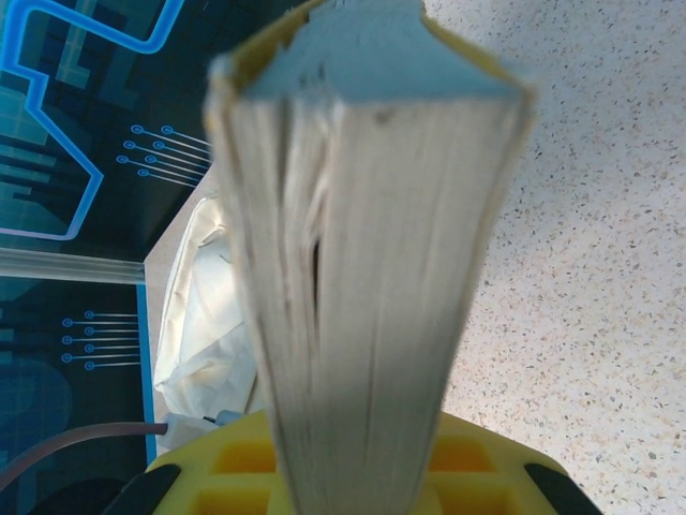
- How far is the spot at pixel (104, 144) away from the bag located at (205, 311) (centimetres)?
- About 35.7 cm, straight-line.
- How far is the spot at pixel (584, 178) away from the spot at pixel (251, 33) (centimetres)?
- About 46.8 cm, straight-line.
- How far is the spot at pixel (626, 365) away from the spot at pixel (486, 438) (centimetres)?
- About 23.5 cm, straight-line.
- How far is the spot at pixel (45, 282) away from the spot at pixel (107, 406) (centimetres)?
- About 28.3 cm, straight-line.
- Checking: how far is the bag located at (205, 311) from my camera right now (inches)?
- That's 19.5 in.
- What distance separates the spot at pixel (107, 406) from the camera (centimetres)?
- I'd say 81.7 cm.
